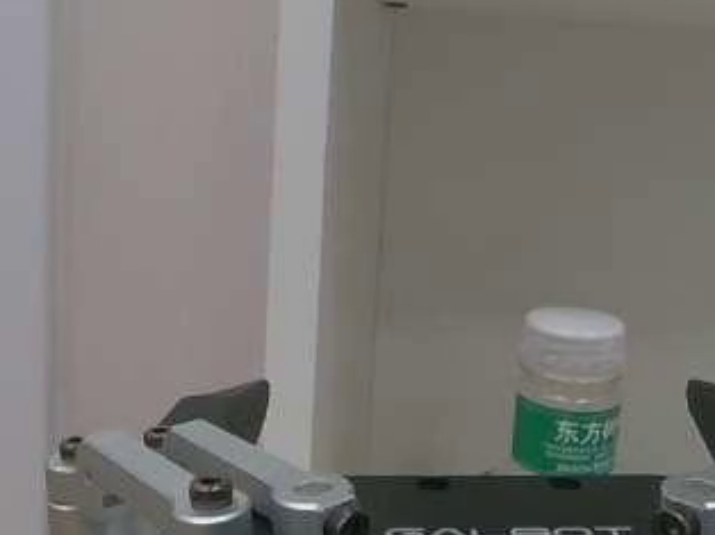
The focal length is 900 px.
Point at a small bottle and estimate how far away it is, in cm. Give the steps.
Location: (574, 356)
Edge pixels: (521, 387), (621, 396)
Size in the image = sqrt((621 - 521)**2 + (396 - 387)**2) = 100 px
Physical size ~ 3.8 cm
Distance = focal length * physical size / size in the image = 900 * 3.8 / 100 = 34.2 cm
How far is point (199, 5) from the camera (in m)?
0.54
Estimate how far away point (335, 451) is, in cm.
39.7
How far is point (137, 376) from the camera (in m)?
0.58
